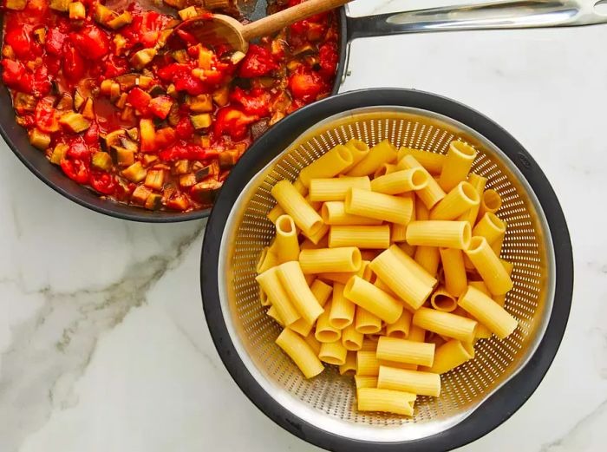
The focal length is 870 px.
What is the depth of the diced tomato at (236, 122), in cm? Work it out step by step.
Opposite edges: (216, 119), (259, 119)
Actual size ≈ 3.8 cm
Size in pixels = 259 - 216 = 43 px
Distance from the camera = focal length × actual size / size in pixels = 870 × 3.8 / 43 = 76.9 cm
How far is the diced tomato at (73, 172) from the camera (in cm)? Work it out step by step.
Opposite edges: (61, 169), (88, 169)
Actual size ≈ 2.4 cm
Size in pixels = 88 - 61 = 27 px
Distance from the camera = focal length × actual size / size in pixels = 870 × 2.4 / 27 = 77.3 cm
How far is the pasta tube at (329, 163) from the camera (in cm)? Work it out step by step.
Opposite edges: (302, 183), (350, 151)
Actual size ≈ 4.5 cm
Size in pixels = √((350 - 302)² + (183 - 151)²) = 58 px
Distance from the camera = focal length × actual size / size in pixels = 870 × 4.5 / 58 = 67.5 cm
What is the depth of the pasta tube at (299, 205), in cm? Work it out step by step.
Opposite edges: (275, 184), (315, 230)
Actual size ≈ 4.7 cm
Size in pixels = √((315 - 275)² + (230 - 184)²) = 61 px
Distance from the camera = focal length × actual size / size in pixels = 870 × 4.7 / 61 = 67.0 cm
